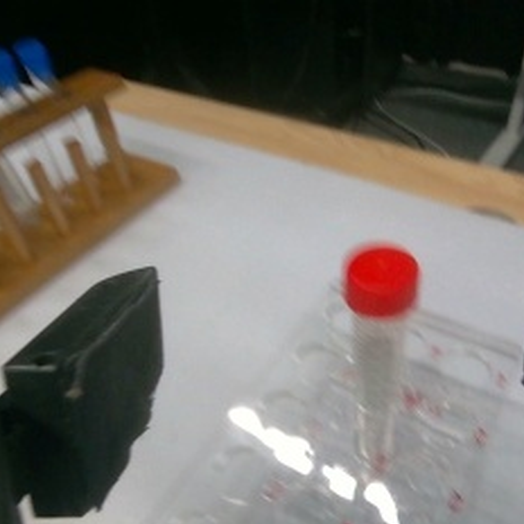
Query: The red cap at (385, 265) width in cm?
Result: around 1.8 cm
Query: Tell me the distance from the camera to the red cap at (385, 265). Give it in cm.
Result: around 13.5 cm
